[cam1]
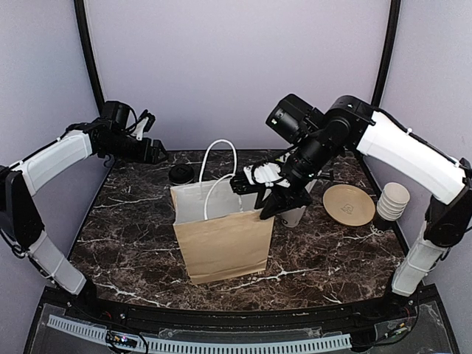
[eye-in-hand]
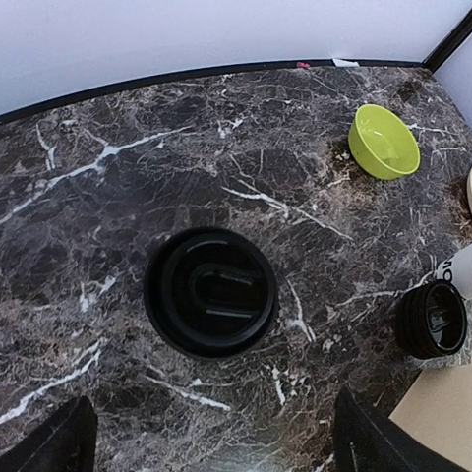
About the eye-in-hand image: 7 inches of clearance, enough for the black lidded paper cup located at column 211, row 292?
Yes
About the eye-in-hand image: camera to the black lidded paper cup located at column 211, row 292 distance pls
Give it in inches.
7.9
